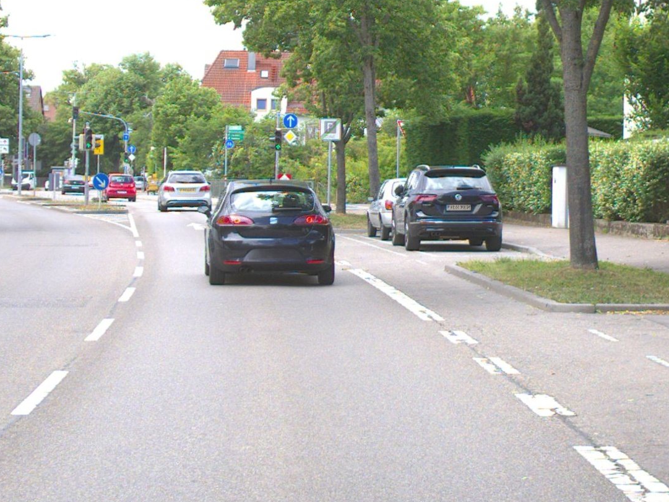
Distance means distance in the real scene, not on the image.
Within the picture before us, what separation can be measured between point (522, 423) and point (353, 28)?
3823 cm

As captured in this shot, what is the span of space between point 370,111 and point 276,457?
5063 centimetres

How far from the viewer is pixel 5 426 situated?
13031mm

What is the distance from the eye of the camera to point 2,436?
12.5m

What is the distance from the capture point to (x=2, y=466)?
11.2 meters

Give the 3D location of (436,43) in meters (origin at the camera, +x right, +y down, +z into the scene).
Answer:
(2.59, -5.23, 53.61)

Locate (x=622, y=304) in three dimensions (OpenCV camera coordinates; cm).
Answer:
(314, 58, 2315)

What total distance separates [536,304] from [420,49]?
98.8 ft

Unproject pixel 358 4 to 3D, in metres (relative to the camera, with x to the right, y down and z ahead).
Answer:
(0.57, -5.93, 51.16)

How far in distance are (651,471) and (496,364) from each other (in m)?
6.14

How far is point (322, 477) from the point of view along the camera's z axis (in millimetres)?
10734

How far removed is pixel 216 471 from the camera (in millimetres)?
10974

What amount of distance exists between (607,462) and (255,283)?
1764 centimetres

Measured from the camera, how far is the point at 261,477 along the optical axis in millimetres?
10789

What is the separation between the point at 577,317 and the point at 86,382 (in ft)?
26.5

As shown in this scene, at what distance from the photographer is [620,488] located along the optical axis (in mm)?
10450

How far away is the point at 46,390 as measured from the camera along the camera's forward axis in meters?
15.1

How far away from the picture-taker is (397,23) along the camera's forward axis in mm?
51756
